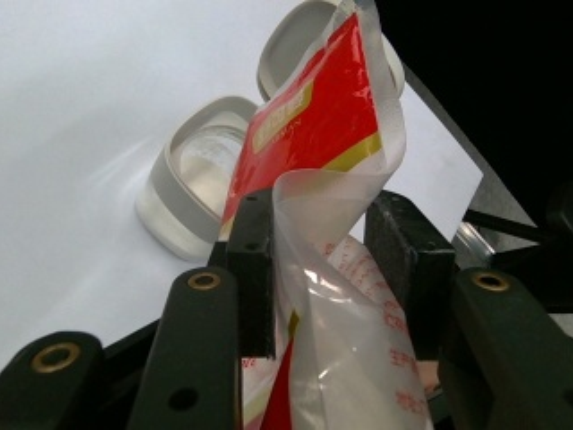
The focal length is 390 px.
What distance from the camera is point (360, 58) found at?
0.340ft

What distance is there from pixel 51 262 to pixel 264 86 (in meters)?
0.178

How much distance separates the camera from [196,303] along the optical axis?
7.0 cm

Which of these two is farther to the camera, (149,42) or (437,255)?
(149,42)

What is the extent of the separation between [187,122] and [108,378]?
167mm

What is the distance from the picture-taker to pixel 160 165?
210mm

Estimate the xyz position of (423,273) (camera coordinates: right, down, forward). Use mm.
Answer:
(28, 12, 80)

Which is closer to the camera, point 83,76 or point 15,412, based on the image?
point 15,412

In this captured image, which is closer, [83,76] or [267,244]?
[267,244]

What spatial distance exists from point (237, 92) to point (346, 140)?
27.5cm

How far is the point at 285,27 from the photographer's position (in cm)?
20.6

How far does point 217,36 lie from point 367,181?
317mm

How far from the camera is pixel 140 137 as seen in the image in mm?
302

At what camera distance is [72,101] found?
11.19 inches

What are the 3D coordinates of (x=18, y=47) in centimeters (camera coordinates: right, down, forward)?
(-19.3, -12.1, 27.6)

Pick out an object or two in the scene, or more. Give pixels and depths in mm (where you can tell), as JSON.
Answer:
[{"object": "red packet", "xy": [324, 135], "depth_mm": 116}, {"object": "open container", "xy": [194, 176]}, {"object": "clear plastic bag", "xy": [324, 296]}]

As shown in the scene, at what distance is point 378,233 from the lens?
0.102 metres

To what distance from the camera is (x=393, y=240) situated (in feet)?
0.296
